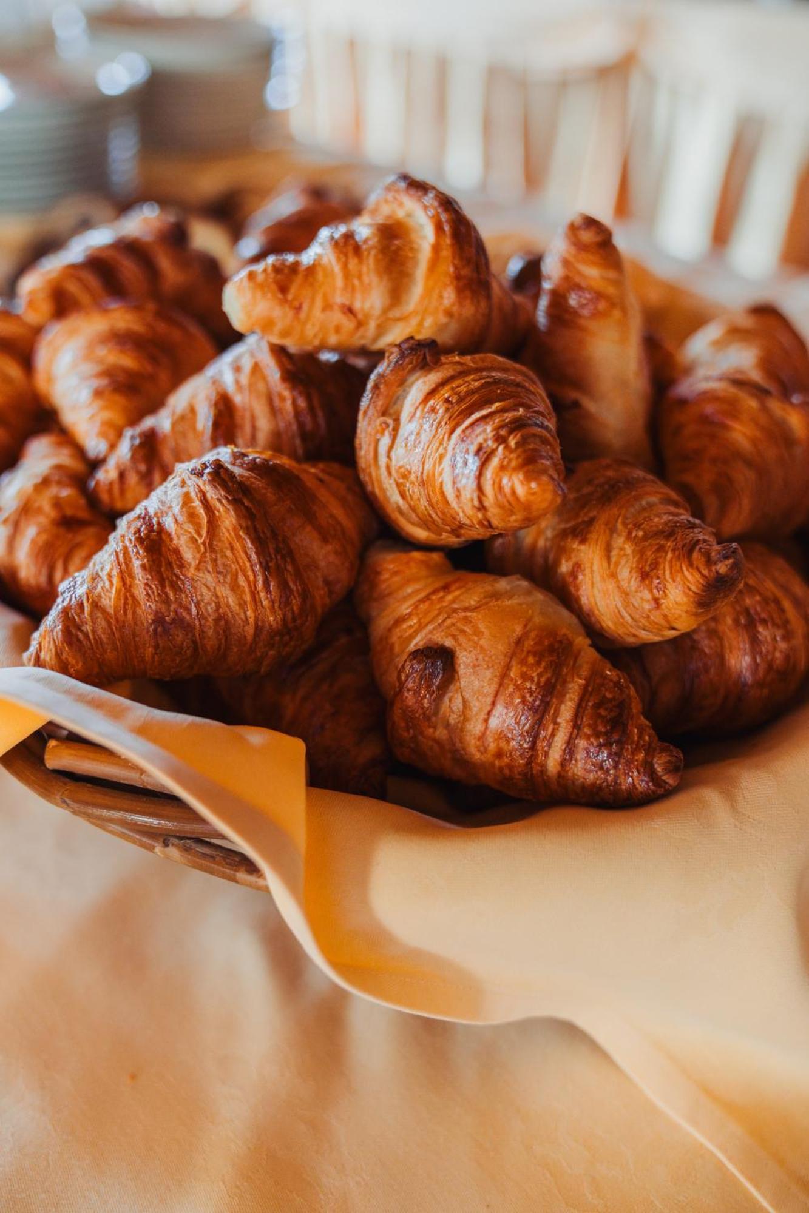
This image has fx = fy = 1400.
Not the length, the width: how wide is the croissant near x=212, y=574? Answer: 7.1cm
